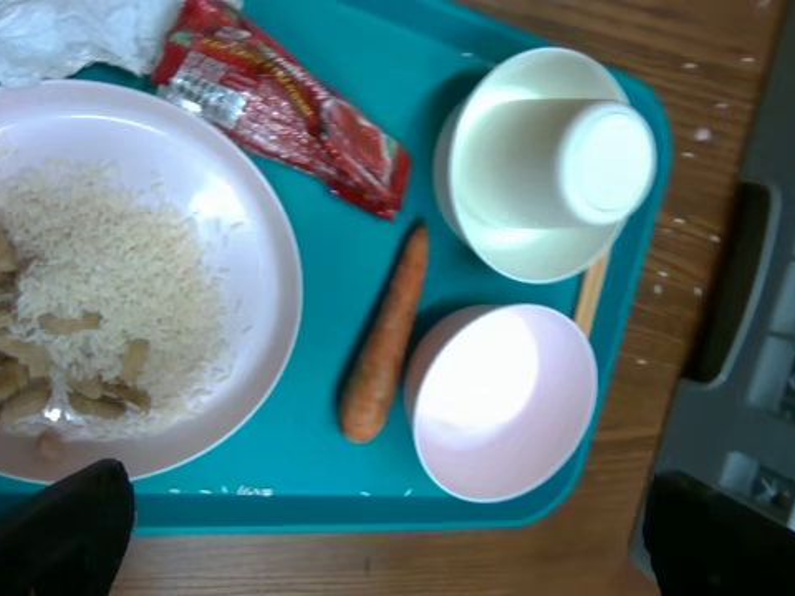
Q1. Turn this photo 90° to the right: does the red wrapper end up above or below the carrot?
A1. Above.

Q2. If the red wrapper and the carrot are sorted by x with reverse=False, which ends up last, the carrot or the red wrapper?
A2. The carrot.

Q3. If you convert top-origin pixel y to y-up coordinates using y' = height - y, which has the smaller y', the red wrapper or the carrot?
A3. The carrot.

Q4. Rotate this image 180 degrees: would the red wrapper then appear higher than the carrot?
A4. No.

